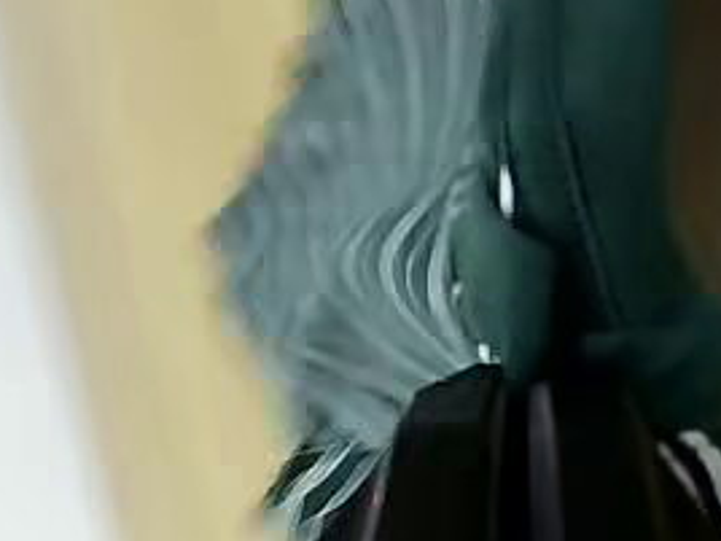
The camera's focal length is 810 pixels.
[request] how far away is pixel x=445, y=394 from the camera in this shot
(Unit: centimeters) Tell me briefly.
[reply] Estimated at 8.1 cm.
[request] how far away is pixel x=386, y=300 from the camera in this shot
(Unit: centimeters) Tell me briefly.
[reply] Estimated at 14.7 cm.
[request] how far away is pixel x=539, y=235 from the camera in this shot
(Unit: centimeters) Tell me briefly.
[reply] Estimated at 9.4 cm.
[request] how far away is pixel x=472, y=386 from the camera in this shot
(Unit: centimeters) Tell me briefly.
[reply] Estimated at 8.1 cm.
[request] how far away is pixel x=359, y=536 from the camera in this shot
(Unit: centimeters) Tell me briefly.
[reply] Estimated at 6.6 cm.
[request] how far away is pixel x=517, y=68 from the camera in this shot
(Unit: centimeters) Tell me briefly.
[reply] Estimated at 10.2 cm.
[request] Say the depth of pixel x=609, y=154. (Unit: centimeters) Tell me briefly.
[reply] The camera is 9.9 cm from pixel x=609, y=154.
